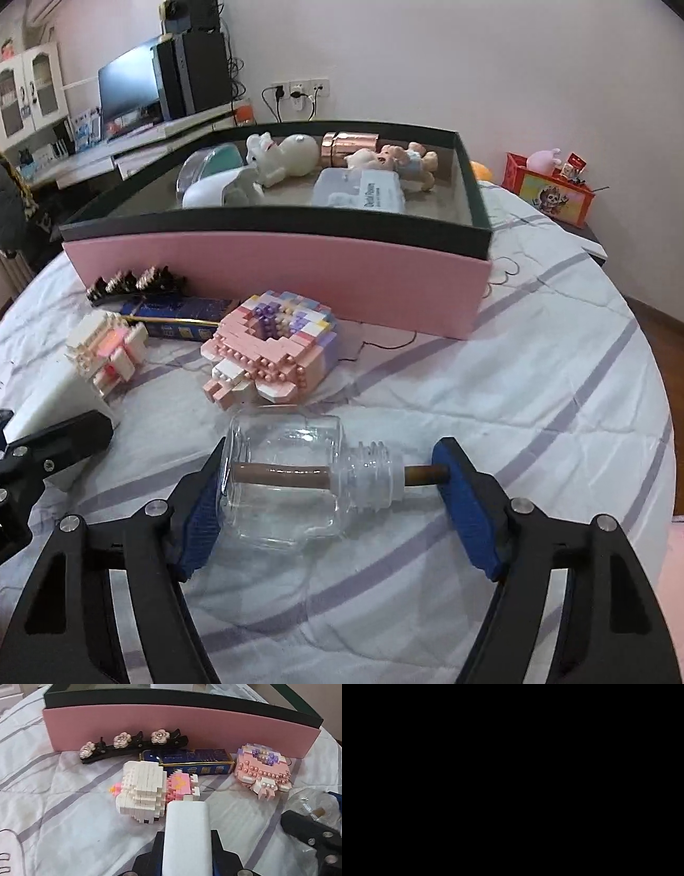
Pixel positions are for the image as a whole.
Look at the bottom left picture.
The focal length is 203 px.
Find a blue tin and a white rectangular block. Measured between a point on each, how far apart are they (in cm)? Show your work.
Blue tin: at (199, 761), depth ≈ 16.4 cm
White rectangular block: at (186, 832), depth ≈ 9.7 cm
Gap across the image ≈ 4.4 cm
Depth gap = 16.4 − 9.7 = 6.7 cm
Total distance = √(gap across the image² + depth gap²) = √(4.4² + 6.7²) = 8.0 cm
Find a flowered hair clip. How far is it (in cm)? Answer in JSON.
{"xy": [133, 743], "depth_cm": 15.7}
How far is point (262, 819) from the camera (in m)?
0.151
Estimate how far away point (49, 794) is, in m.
0.129
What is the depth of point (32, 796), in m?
0.123
